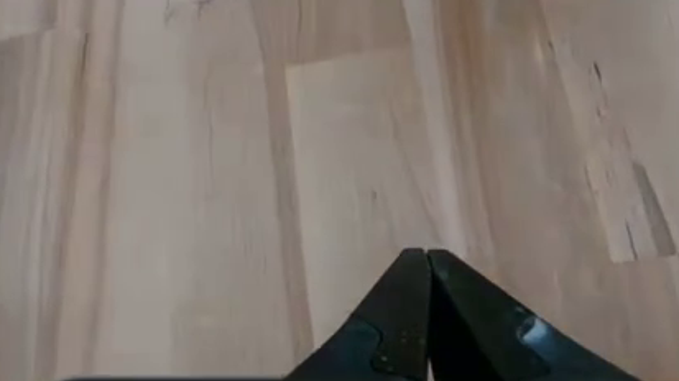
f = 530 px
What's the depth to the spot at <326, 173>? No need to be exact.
16 cm
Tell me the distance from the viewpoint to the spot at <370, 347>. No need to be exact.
6 cm
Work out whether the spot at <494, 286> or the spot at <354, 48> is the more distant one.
the spot at <354, 48>
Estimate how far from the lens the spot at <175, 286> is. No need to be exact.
16 cm
